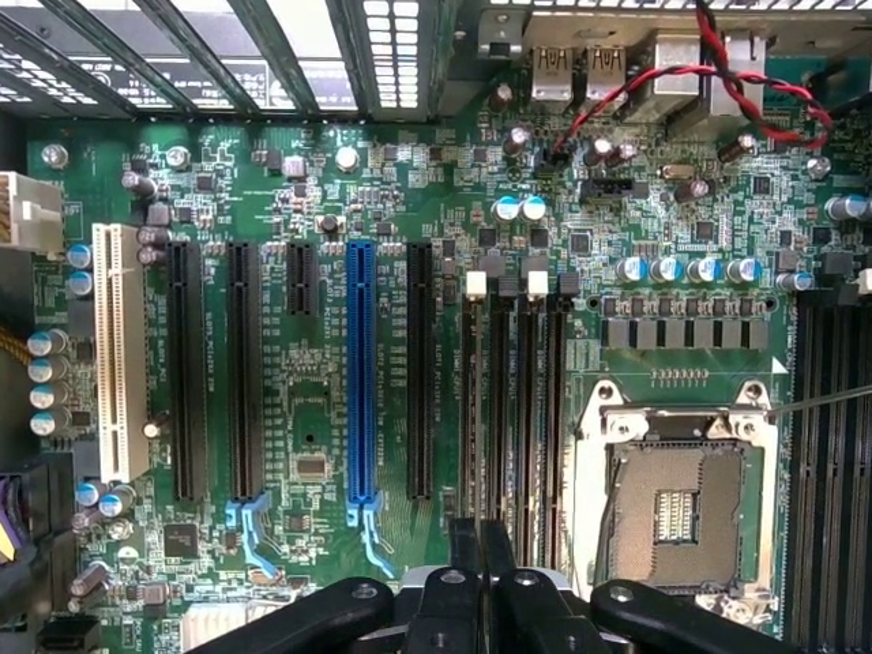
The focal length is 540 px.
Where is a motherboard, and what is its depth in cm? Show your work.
Location: (324, 341)
Edges: (30, 370), (793, 348)
Size in pixels = sqrt((793 - 30)**2 + (370 - 348)**2) = 763 px
Physical size ~ 27.1 cm
Distance from the camera = focal length * physical size / size in pixels = 540 * 27.1 / 763 = 19.2 cm
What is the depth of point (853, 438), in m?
0.200
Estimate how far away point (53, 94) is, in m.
0.164
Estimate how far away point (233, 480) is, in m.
0.186
